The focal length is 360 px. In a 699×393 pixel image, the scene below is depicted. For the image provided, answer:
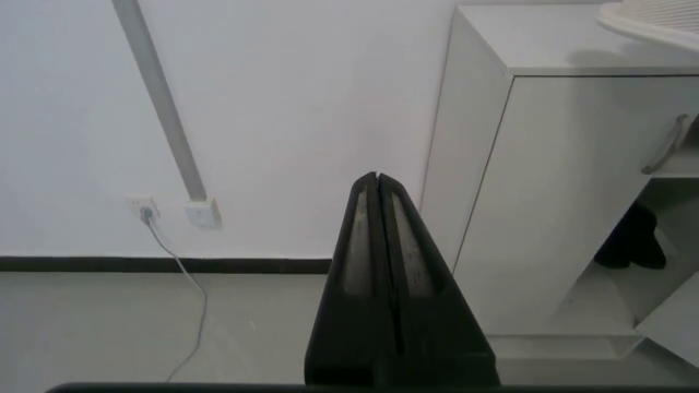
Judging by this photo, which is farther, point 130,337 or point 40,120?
point 130,337

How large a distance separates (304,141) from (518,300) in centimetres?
52.0

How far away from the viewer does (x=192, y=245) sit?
0.96 metres

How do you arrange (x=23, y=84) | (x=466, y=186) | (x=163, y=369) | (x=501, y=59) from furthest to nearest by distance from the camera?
(x=163, y=369) → (x=23, y=84) → (x=466, y=186) → (x=501, y=59)

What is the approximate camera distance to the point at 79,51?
24.60 inches

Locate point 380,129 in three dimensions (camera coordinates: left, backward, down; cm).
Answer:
(-6.4, -71.8, -14.0)

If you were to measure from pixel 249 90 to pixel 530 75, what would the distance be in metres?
0.48

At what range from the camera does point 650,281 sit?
29.49 inches

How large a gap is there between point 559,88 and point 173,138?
0.66 metres

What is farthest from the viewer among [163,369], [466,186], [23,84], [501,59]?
[163,369]

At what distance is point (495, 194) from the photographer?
1.585ft

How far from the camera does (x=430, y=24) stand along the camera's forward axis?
59.0cm

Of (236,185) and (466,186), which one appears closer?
(466,186)

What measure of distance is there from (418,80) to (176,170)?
1.787 ft

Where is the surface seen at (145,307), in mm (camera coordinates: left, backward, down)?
(541, -963, 288)

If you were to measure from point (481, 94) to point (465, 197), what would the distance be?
0.15 meters

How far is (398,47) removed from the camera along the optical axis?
614mm

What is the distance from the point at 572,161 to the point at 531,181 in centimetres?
5.3

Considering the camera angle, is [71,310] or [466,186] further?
[71,310]

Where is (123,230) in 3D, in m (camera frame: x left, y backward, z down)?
(0.578, -0.930, 0.080)

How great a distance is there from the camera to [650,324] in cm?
74.5

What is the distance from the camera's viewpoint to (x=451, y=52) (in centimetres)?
57.8

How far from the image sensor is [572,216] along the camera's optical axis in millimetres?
522
